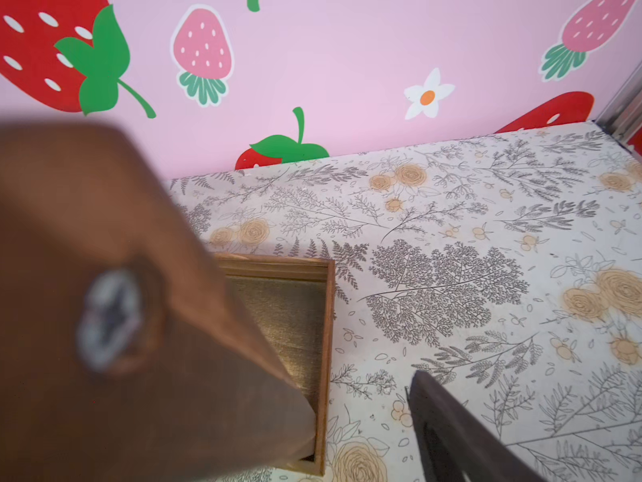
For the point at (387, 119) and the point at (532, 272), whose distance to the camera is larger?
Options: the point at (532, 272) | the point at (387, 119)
the point at (387, 119)
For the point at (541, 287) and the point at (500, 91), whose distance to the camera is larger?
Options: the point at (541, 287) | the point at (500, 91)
the point at (500, 91)
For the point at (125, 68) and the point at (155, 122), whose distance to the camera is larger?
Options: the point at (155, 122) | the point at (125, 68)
the point at (155, 122)
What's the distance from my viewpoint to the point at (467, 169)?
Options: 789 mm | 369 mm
369 mm
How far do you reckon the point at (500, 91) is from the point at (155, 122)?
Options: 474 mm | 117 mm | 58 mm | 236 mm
474 mm
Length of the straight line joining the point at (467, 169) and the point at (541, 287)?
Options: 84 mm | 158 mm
158 mm
